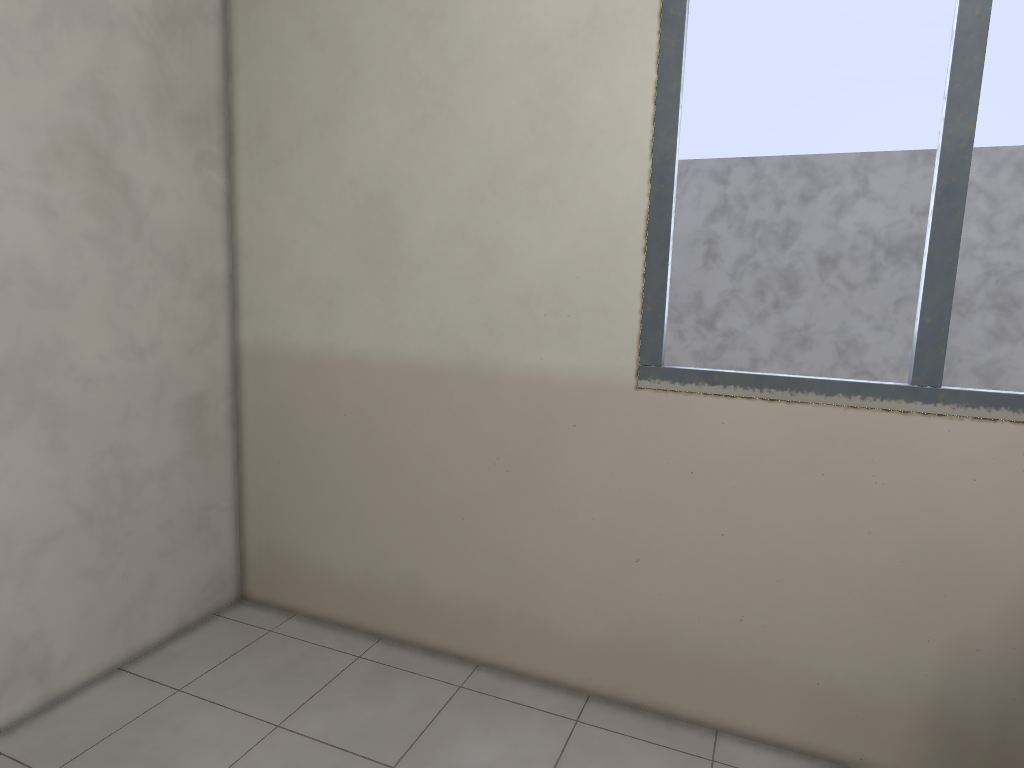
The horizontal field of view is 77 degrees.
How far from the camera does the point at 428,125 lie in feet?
5.191

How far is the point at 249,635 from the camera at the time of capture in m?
1.816

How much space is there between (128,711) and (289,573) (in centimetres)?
53.2

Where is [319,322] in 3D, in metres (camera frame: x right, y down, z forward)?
(-0.533, -0.170, 1.778)

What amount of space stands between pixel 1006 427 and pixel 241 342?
186.9 centimetres

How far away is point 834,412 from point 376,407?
1111 mm

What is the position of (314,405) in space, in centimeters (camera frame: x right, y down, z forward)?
(-55.9, 6.1, 181.9)

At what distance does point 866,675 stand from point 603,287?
0.996m

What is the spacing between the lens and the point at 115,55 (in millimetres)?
1500

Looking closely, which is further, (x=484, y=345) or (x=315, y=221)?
(x=315, y=221)

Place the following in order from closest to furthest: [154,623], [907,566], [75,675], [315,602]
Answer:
1. [907,566]
2. [75,675]
3. [154,623]
4. [315,602]

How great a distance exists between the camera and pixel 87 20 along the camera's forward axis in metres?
1.435

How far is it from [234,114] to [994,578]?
6.982 feet

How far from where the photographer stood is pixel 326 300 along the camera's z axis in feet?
5.776

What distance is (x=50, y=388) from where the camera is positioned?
4.692ft

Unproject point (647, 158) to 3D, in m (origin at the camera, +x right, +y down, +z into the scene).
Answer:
(0.294, -0.489, 1.394)

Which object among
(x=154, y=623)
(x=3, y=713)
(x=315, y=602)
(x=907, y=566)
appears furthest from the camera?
(x=315, y=602)

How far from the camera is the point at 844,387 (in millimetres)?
1299

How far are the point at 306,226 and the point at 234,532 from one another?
3.137 feet

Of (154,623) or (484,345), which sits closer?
(484,345)

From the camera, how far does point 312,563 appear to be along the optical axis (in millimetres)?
1891

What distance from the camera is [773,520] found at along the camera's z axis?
138.3 centimetres

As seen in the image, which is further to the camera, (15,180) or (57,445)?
(57,445)
